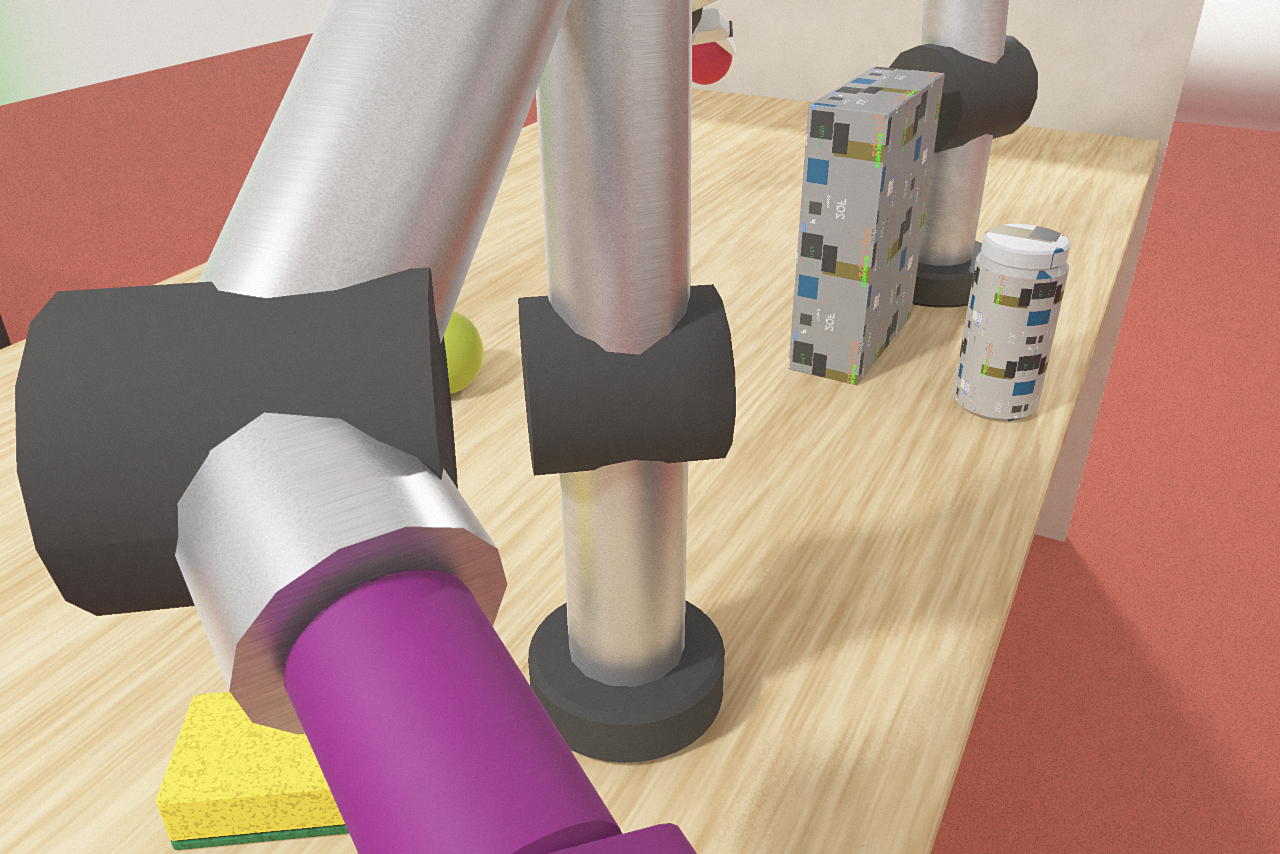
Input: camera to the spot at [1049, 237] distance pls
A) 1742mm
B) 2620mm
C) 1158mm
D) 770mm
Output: D) 770mm
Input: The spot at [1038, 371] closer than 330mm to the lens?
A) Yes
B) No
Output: B) No
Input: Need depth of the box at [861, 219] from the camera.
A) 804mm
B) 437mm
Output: A) 804mm
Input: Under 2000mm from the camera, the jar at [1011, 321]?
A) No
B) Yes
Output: B) Yes
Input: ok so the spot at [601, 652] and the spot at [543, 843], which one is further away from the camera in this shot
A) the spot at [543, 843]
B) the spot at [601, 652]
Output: B) the spot at [601, 652]
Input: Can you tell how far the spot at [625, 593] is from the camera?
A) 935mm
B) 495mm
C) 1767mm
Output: B) 495mm
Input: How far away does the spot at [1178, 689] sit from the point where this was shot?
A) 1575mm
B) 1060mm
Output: A) 1575mm
